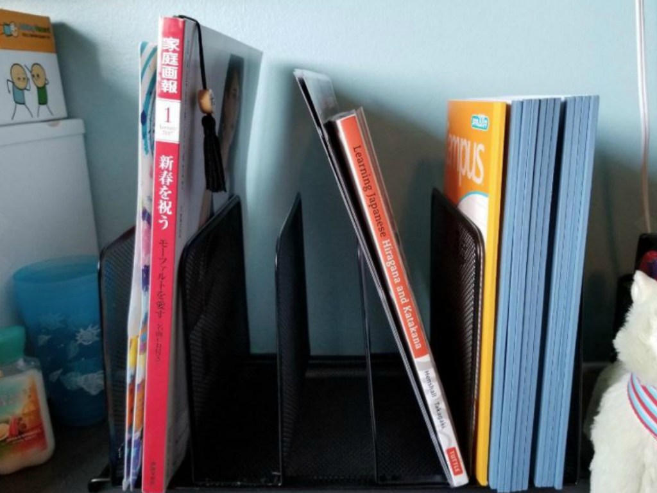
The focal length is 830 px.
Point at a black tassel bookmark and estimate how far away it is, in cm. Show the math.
Pixel: (209, 127)
Edge pixels: (194, 19), (217, 191)
Size in pixels = √((217 - 194)² + (191 - 19)²) = 174 px
Actual size ≈ 11.4 cm
Distance from the camera = focal length × actual size / size in pixels = 830 × 11.4 / 174 = 54.4 cm
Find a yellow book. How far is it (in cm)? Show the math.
Pixel: (484, 211)
Edge pixels: (473, 101), (487, 482)
Size in pixels = √((487 - 473)² + (482 - 101)²) = 381 px
Actual size ≈ 24.4 cm
Distance from the camera = focal length × actual size / size in pixels = 830 × 24.4 / 381 = 53.2 cm
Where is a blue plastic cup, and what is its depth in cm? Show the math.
Pixel: (65, 333)
Edge pixels: (52, 259), (83, 425)
Size in pixels = √((83 - 52)² + (425 - 259)²) = 169 px
Actual size ≈ 13.0 cm
Distance from the camera = focal length × actual size / size in pixels = 830 × 13.0 / 169 = 63.8 cm
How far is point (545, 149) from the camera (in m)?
0.496
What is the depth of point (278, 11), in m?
0.672
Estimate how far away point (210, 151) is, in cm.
54.5
